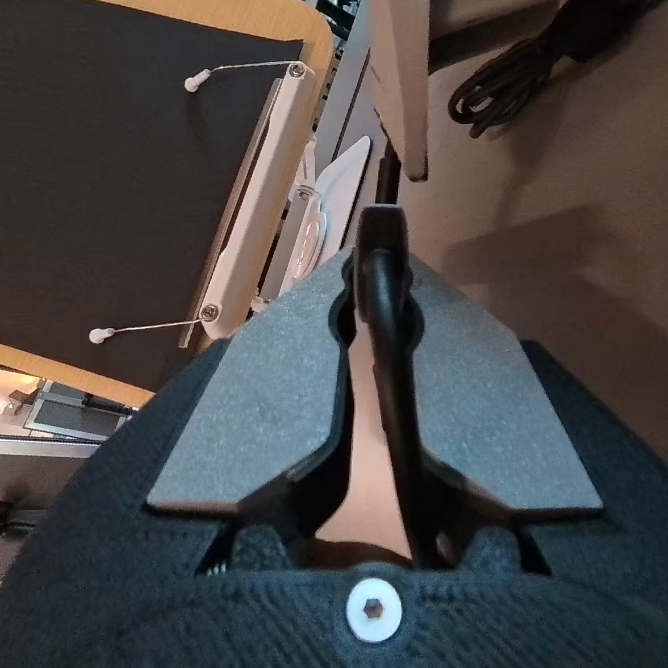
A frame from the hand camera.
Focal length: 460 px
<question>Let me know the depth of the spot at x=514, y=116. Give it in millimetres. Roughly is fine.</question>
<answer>210 mm.</answer>
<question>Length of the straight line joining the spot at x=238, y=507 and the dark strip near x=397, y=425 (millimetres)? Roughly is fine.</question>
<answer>30 mm.</answer>
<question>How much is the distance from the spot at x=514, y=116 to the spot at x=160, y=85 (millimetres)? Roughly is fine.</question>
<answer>290 mm.</answer>
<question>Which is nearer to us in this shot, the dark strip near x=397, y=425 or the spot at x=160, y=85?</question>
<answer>The dark strip near x=397, y=425.</answer>
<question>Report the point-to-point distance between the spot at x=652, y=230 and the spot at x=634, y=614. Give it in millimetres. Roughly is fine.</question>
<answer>120 mm.</answer>
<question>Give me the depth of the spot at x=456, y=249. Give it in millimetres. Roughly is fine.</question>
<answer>231 mm.</answer>
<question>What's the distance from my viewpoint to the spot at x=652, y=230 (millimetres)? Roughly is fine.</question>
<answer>130 mm.</answer>
